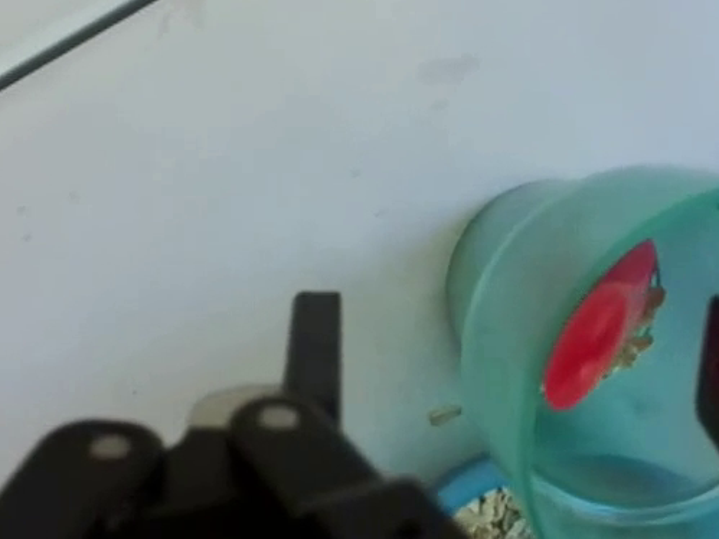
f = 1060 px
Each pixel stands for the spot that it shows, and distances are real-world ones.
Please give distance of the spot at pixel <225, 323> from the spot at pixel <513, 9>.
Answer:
0.126 m.
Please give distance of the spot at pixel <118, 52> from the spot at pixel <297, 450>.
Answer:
0.211 m.
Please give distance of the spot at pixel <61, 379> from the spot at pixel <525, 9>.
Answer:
0.176 m.
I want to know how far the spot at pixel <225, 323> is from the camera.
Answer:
0.316 m.
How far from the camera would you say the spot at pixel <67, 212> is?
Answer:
0.306 m.
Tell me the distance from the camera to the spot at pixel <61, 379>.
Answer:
0.314 m.
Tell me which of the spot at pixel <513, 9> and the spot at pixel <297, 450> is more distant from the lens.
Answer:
The spot at pixel <513, 9>.
